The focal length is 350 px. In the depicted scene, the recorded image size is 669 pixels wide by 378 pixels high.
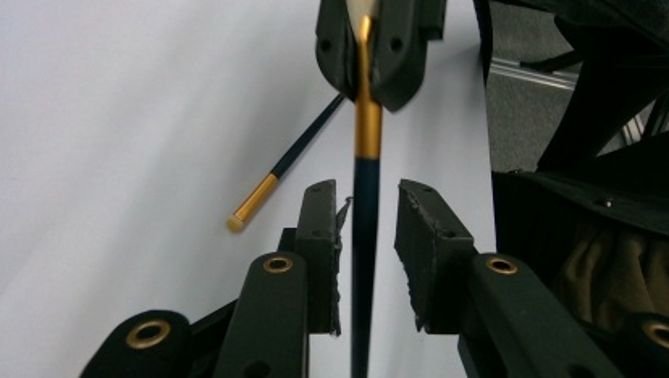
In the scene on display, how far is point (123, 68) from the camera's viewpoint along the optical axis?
26.7cm

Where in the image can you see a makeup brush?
(366, 194)

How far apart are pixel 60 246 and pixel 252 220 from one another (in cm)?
10.5

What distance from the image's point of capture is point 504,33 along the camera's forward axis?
1451 mm

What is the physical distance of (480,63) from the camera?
0.310 m

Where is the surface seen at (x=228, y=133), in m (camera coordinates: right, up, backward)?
(-0.074, 0.039, -0.244)

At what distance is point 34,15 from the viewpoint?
28.8 cm

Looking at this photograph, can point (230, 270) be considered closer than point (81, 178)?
Yes

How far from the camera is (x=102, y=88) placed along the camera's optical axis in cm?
25.5

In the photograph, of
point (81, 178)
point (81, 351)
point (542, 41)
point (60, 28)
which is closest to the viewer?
point (81, 351)

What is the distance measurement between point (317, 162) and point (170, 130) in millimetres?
104

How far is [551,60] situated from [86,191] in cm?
154.4

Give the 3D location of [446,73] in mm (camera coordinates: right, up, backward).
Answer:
(96, 99, -298)

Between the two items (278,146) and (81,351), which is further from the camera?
(278,146)

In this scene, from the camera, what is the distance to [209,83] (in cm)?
26.7

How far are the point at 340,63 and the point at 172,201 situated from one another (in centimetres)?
16.5

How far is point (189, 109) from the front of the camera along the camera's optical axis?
0.252m

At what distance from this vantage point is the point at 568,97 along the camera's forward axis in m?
1.277
